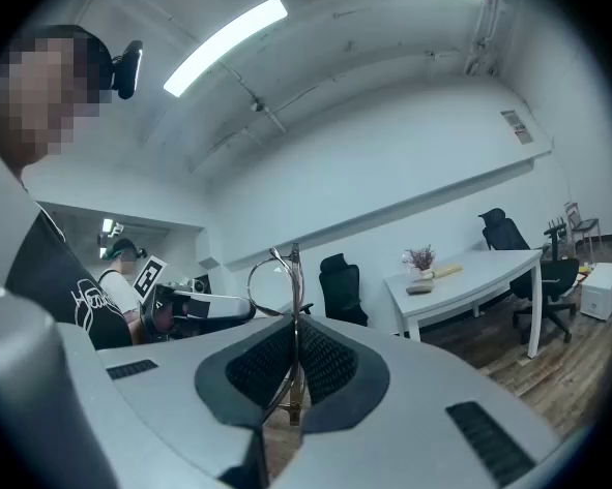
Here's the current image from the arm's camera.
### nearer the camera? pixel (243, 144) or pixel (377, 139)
Pixel (377, 139)

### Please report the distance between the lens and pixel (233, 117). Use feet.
5.6 ft

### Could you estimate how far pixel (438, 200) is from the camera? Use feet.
4.7 ft

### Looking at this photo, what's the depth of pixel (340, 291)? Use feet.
5.4 ft

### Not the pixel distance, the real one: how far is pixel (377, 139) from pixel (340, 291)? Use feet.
5.9 ft

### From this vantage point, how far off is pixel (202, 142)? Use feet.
6.3 ft

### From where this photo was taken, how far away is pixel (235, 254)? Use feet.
7.3 ft

